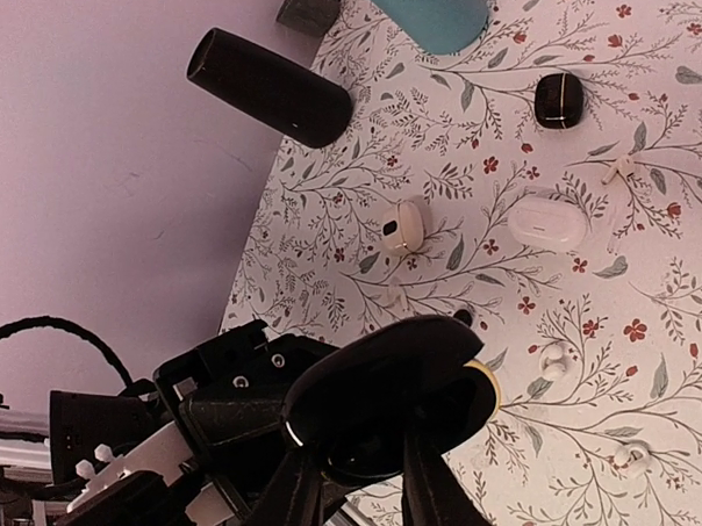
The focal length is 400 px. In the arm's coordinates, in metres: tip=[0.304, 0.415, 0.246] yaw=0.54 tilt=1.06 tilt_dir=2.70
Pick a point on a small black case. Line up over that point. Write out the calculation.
Small black case: at (558, 96)
Spot straight below the gripper: (359, 448)
Offset right in the image ≈ 0.039 m
Offset up in the image ≈ 0.234 m
Image right, in the arm's axes = (cos(yaw), sin(yaw)) = (cos(0.54), sin(0.54)) = (0.858, 0.514)
Image up, in the arm's axes = (-sin(yaw), cos(yaw)) = (-0.514, 0.858)
Move = offset right × image right + offset up × image up = 0.039 × (0.858, 0.514) + 0.234 × (-0.514, 0.858) = (-0.087, 0.221) m
Target = tip + move = (0.304, 0.415) + (-0.087, 0.221) = (0.217, 0.636) m
Length of the move = √((-0.087)² + 0.221²) = 0.238 m
Lined up already (within 0.02 m)? 0.238 ≥ 0.02, so no
